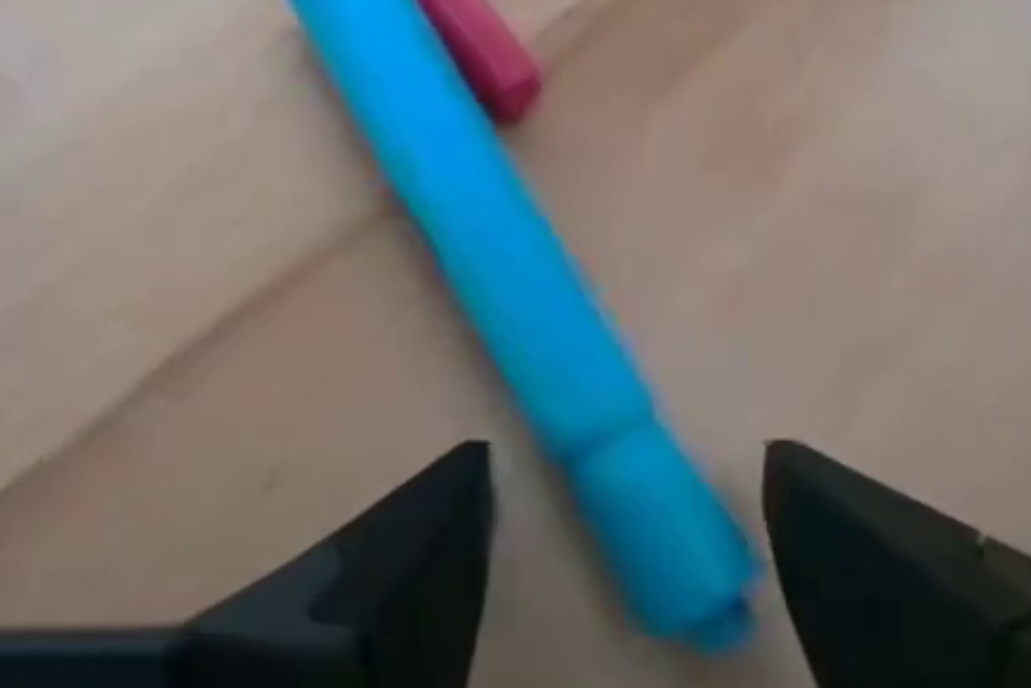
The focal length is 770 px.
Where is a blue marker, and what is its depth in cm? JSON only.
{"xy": [682, 558], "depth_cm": 9.7}
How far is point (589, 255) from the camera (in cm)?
12.7
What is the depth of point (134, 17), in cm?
12.8
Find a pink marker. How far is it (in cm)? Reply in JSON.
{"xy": [496, 65], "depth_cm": 12.6}
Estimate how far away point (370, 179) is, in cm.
12.5
